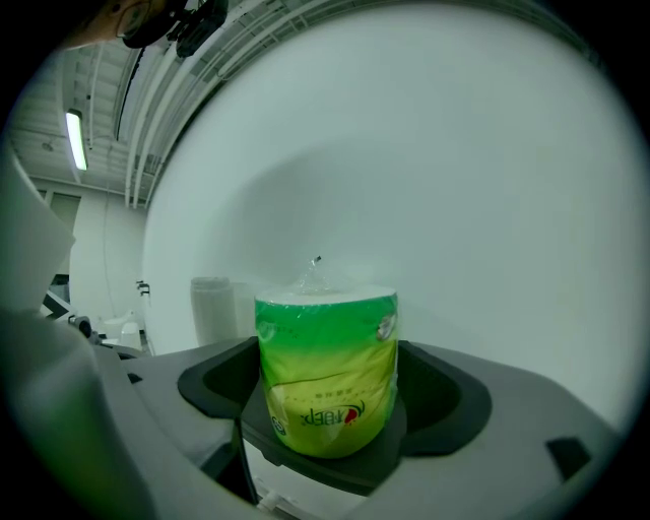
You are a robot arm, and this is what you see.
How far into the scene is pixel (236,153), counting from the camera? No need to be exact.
Close to 26 centimeters.
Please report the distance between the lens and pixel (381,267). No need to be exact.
Somewhere near 13 centimeters.
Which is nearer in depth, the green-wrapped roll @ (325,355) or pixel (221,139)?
The green-wrapped roll @ (325,355).
